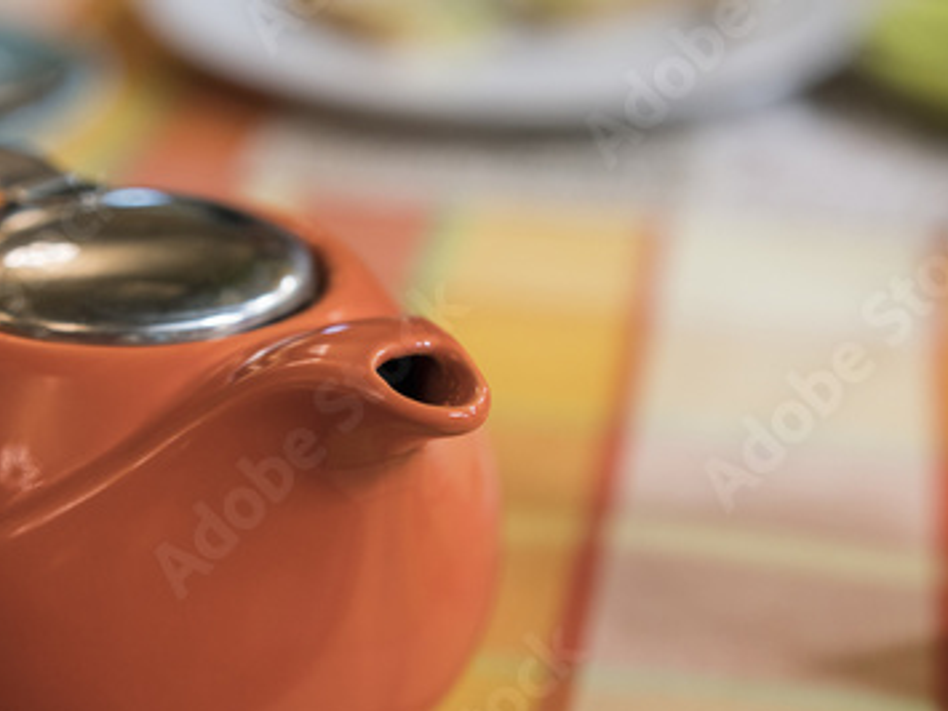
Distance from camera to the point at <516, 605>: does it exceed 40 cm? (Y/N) Y
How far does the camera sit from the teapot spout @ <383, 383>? 46.7 cm
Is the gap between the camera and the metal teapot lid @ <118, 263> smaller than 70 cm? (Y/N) Y
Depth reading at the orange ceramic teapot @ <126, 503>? 48.6 cm
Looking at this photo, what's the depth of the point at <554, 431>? 70.5 cm
